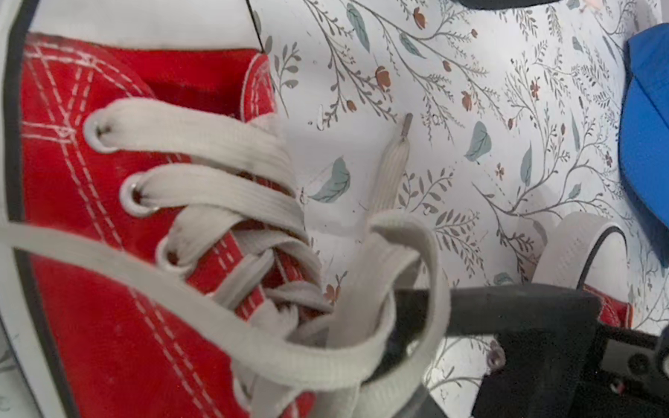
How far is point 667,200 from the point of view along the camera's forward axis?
0.483 metres

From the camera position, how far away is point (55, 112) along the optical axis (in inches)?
4.96

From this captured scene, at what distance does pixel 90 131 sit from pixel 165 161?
0.022 m

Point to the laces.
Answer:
(356, 327)

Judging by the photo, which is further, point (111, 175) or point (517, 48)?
point (517, 48)

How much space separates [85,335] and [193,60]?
0.288 ft

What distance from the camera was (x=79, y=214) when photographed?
126 mm

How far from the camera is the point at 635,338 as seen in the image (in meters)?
0.137

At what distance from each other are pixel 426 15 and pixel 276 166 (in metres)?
0.152

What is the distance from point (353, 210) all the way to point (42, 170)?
0.123 metres

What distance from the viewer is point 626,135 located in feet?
1.474

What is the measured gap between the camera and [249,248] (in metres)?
0.148

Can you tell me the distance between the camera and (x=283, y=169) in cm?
16.4

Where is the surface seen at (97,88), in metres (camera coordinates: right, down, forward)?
(-0.066, -0.031, 0.135)

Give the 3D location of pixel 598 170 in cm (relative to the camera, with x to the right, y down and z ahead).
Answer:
(20.1, -2.7, 40.5)

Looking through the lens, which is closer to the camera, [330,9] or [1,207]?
[1,207]

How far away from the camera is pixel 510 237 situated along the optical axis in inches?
11.80

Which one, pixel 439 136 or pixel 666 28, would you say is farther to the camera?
pixel 666 28
